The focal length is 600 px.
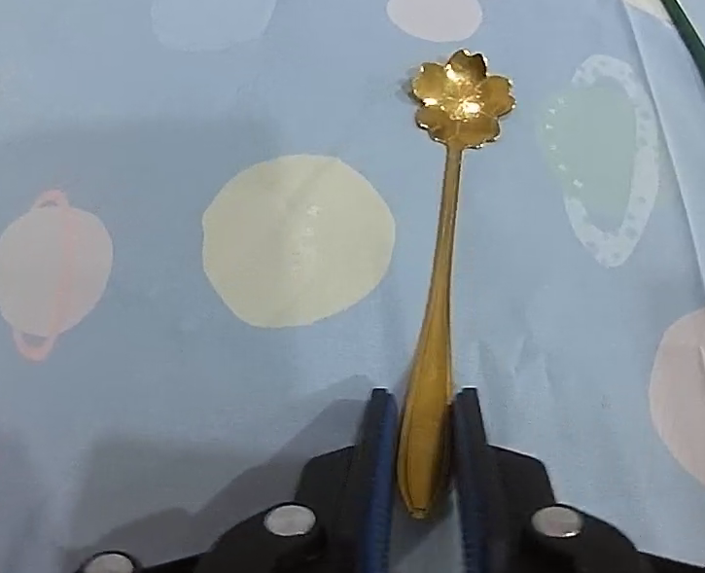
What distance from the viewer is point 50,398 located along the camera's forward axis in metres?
0.12

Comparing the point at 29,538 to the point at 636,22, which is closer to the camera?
the point at 29,538

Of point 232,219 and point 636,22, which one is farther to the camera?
point 636,22

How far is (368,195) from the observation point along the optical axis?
148 mm

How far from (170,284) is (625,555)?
0.11 m

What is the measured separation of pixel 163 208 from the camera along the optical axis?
0.14 m

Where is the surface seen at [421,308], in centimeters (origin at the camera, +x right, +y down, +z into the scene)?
(1.6, 0.5, 13.7)

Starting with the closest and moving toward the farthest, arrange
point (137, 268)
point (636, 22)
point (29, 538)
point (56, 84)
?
point (29, 538), point (137, 268), point (56, 84), point (636, 22)

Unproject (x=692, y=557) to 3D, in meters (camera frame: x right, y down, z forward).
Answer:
(0.077, 0.066, 0.114)

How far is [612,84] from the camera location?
0.547 feet

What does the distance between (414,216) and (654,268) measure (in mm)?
65

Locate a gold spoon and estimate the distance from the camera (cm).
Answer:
(450, 223), 14.6 cm

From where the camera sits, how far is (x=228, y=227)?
143 mm

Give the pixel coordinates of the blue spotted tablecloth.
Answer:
[32, 104]

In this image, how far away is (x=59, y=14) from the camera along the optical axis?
170mm

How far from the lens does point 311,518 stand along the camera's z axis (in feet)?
0.27

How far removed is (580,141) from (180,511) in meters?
0.14

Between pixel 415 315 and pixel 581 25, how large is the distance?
118 millimetres

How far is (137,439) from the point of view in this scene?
0.401ft
